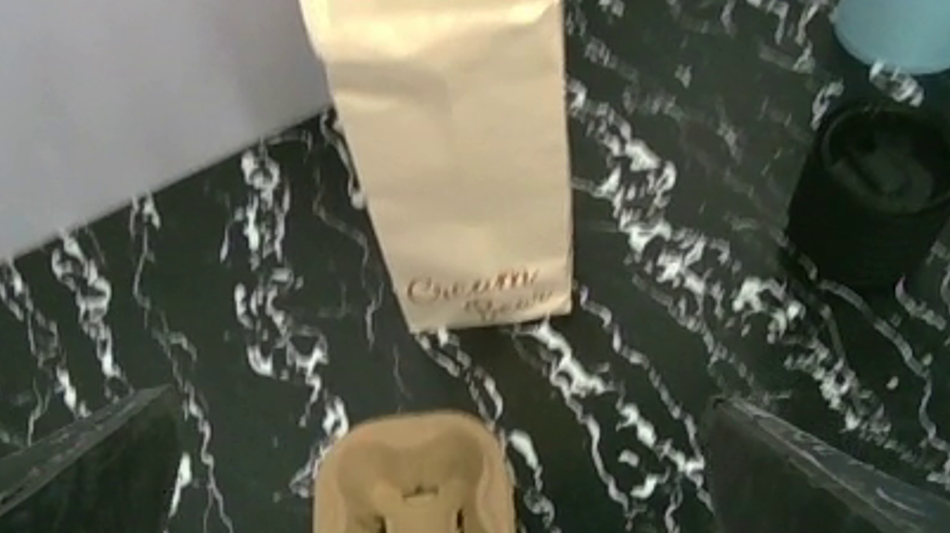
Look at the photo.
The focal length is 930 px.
(1) Using clock directions with 12 straight ahead, is the black coffee cup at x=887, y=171 nearer 9 o'clock or 3 o'clock for someone behind the camera facing the same way? Answer in JSON.
Solution: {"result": "3 o'clock"}
(2) If someone accidentally deleted half the image and the black coffee cup survived, which half went, left or right? Answer in JSON.
Solution: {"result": "left"}
